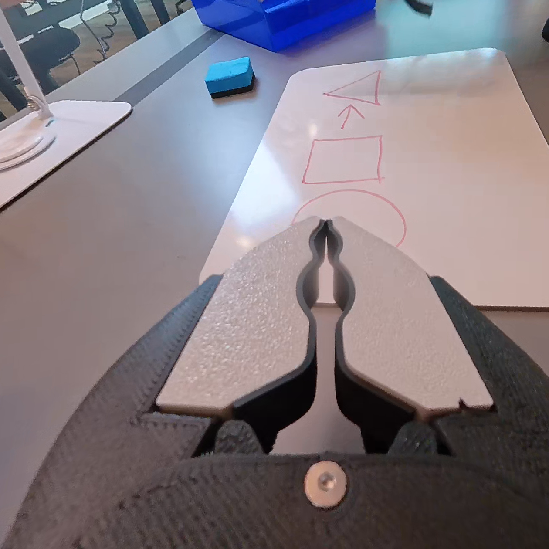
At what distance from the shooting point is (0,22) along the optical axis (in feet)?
1.262

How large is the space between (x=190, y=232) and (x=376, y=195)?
138 millimetres

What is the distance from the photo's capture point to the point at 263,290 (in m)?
0.093

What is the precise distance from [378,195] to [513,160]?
99mm

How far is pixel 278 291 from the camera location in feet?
0.302

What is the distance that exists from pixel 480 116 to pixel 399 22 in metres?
0.267

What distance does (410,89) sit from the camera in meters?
0.311

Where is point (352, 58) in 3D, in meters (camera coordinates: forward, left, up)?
(0.389, -0.095, 0.259)

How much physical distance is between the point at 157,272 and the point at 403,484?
22.3 cm

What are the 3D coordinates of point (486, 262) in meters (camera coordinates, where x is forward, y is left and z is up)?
(0.180, -0.120, 0.007)

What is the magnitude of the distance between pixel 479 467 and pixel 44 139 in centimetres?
49.8

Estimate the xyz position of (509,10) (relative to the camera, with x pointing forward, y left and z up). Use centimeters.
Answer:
(37.0, -29.3, 33.0)

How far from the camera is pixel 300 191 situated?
0.262 metres

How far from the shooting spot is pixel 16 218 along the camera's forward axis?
0.344 meters

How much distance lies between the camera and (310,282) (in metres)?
0.102

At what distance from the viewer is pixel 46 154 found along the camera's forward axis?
406 millimetres

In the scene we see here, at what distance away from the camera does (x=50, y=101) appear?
529mm
